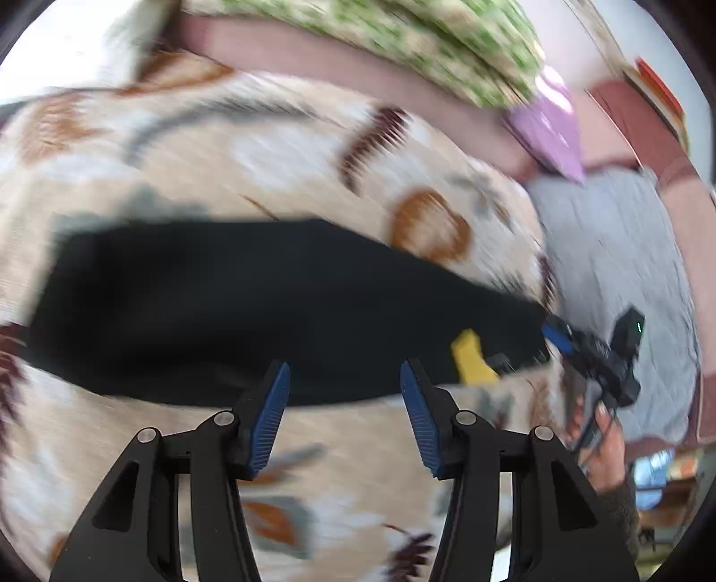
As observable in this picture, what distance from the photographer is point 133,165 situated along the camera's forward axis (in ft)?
0.599

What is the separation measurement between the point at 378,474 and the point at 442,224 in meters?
0.292

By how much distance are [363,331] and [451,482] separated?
188 mm

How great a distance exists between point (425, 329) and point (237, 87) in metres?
0.376

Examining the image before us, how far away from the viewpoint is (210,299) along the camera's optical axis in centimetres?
18.6

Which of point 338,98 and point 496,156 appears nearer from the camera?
point 338,98

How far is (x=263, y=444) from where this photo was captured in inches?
2.96

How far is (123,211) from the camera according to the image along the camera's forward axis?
17.1cm

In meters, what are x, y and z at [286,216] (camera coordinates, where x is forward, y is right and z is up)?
(0.238, -0.052, 0.069)

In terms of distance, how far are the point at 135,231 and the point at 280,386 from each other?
0.180 meters

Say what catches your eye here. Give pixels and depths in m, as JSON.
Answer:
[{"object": "black pants", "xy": [251, 305], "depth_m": 0.197}, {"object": "leaf-print blanket", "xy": [286, 151], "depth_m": 0.261}]

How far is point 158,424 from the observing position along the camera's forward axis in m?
0.142

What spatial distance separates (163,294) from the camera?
171 mm

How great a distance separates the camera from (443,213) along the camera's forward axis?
33.9cm

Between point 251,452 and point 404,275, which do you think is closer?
point 251,452

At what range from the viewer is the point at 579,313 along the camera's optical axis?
1.233ft

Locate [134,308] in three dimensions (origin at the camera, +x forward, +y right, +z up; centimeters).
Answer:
(15.5, -15.0, -1.1)

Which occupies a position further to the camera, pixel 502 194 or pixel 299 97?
pixel 502 194
